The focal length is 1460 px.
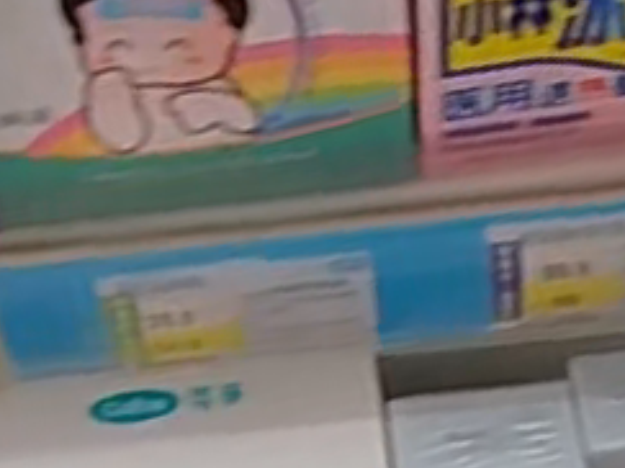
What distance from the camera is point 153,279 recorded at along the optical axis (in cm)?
35.7

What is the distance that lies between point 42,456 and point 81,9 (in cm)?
14.7

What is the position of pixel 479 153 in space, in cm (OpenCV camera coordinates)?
(4.0, -1.9, 34.5)

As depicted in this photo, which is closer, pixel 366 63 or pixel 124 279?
pixel 366 63

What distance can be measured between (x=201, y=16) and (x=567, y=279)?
11.3 centimetres

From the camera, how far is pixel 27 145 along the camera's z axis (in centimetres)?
33.2

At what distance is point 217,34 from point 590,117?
0.297ft

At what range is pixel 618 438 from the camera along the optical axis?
15.43 inches

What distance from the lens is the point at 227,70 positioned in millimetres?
322

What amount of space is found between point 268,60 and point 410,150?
0.043m

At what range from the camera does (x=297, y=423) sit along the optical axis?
1.329ft

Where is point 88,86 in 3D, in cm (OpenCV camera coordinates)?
(-4.9, -3.2, 32.3)

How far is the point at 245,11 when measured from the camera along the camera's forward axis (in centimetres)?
31.2

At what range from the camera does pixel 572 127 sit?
34.2cm

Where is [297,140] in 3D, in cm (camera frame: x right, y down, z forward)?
(-0.4, -2.2, 33.7)

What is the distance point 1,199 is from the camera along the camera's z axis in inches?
13.60

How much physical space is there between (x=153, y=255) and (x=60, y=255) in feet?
0.073

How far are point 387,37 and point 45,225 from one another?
0.314 feet

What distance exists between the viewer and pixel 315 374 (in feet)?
1.340
